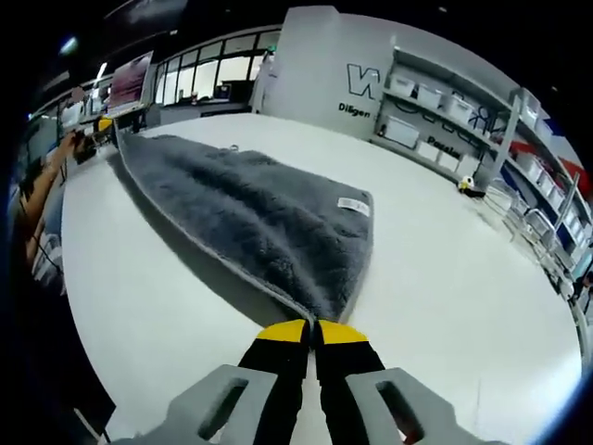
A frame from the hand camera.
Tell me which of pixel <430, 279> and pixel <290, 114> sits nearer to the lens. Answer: Pixel <430, 279>.
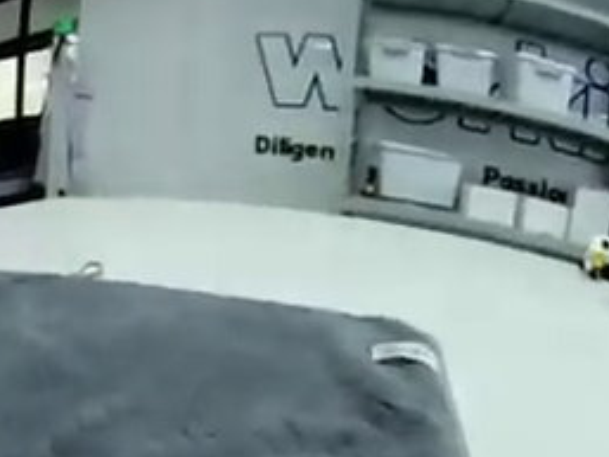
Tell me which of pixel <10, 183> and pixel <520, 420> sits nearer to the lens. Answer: Pixel <520, 420>.
